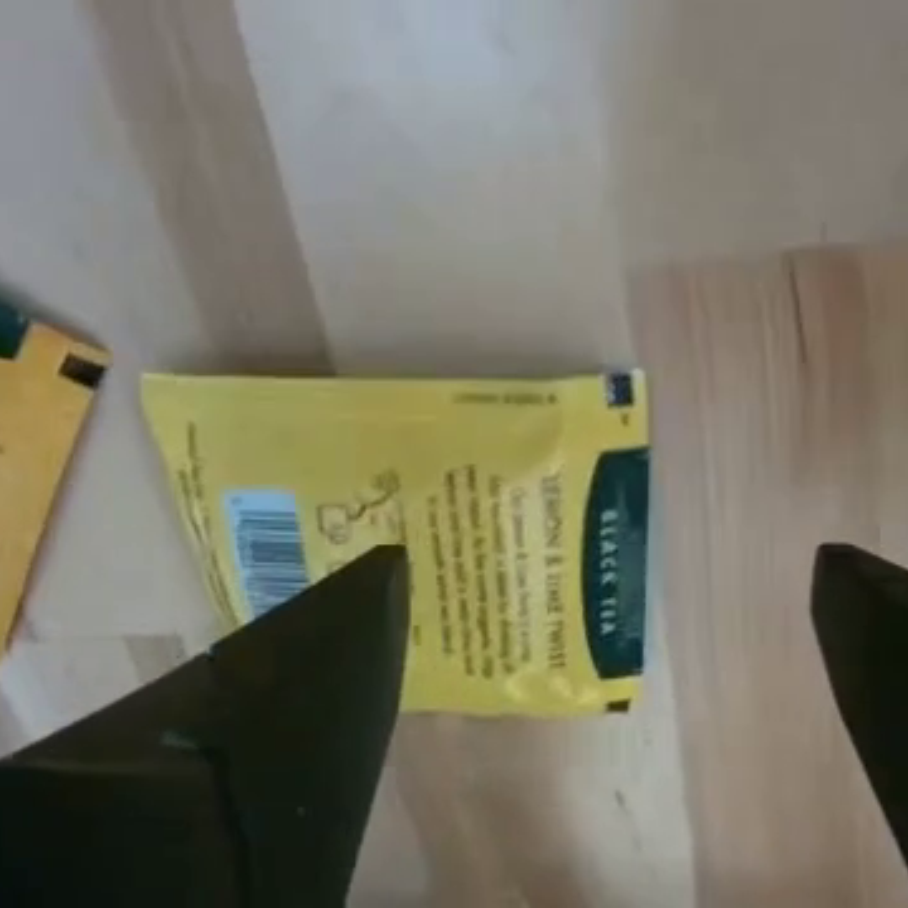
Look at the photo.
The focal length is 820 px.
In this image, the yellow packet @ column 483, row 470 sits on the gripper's left.
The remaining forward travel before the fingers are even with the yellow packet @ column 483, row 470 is two centimetres.
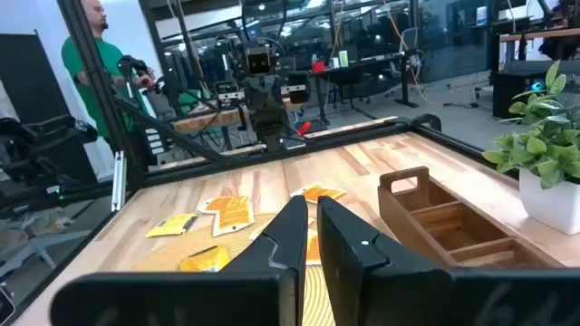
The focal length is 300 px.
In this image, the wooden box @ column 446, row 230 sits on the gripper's right.
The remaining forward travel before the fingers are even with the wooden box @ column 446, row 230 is twenty-one centimetres.
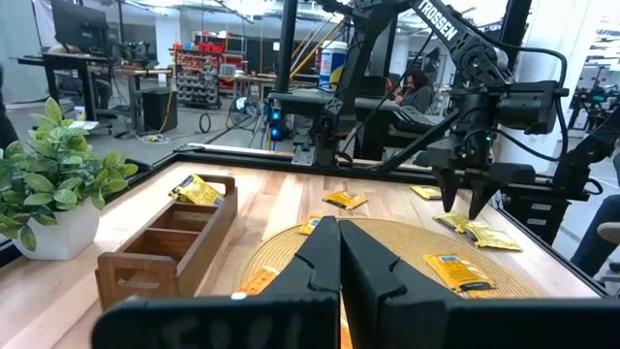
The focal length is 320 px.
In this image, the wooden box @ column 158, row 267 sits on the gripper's left.
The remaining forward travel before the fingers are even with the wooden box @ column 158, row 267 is sixteen centimetres.
